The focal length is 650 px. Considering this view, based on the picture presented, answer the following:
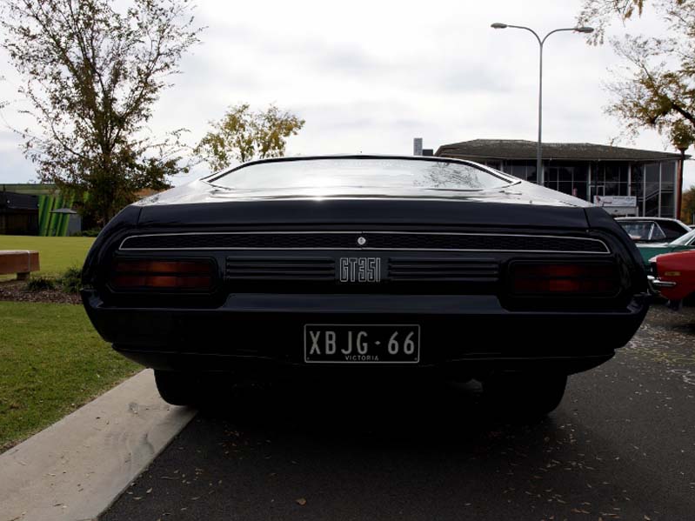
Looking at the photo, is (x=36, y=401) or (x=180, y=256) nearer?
(x=180, y=256)

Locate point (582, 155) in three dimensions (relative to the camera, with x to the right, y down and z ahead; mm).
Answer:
(17815, -7985, 49230)

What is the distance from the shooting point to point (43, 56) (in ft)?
31.7

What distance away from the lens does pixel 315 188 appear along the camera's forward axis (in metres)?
2.85

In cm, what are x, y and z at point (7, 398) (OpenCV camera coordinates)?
(-185, 75, 361)

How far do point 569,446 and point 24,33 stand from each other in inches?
380

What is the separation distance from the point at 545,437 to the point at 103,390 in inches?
101

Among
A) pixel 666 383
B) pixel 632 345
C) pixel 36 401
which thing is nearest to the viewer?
pixel 36 401

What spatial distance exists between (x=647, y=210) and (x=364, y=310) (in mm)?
53915

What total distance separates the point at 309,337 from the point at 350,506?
62 cm

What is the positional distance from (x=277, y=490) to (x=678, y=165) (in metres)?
55.6

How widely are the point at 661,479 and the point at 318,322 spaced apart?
1532 millimetres

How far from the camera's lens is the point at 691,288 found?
6.96 m

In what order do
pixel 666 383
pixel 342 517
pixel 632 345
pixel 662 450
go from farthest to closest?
pixel 632 345 → pixel 666 383 → pixel 662 450 → pixel 342 517

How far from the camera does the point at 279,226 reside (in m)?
2.48

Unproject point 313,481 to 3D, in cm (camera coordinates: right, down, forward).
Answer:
(-13, 87, 258)

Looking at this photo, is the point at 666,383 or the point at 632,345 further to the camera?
the point at 632,345

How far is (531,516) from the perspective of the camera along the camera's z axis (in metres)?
2.25

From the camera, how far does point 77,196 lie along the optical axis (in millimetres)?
10215

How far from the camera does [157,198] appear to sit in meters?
2.84

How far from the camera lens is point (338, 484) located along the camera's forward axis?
8.34 ft

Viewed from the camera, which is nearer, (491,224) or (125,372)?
(491,224)

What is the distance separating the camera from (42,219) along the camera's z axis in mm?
63082
